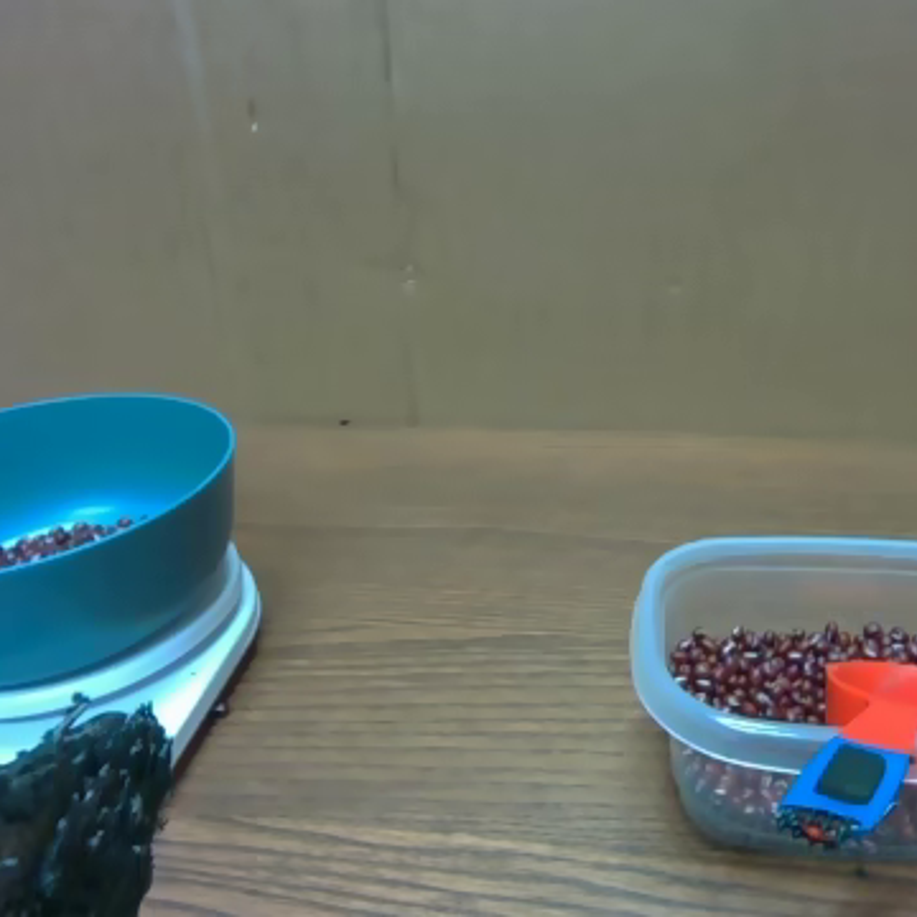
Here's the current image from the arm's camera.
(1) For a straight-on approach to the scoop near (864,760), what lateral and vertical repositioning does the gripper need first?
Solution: Right by 7.6 centimetres and down by 9.3 centimetres
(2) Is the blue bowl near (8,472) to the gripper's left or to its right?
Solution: Left
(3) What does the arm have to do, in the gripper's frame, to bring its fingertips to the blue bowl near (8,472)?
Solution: Left by 28.1 centimetres, down by 10.4 centimetres and forward by 28.9 centimetres
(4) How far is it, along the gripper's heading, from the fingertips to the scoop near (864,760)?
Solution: About 9.4 centimetres
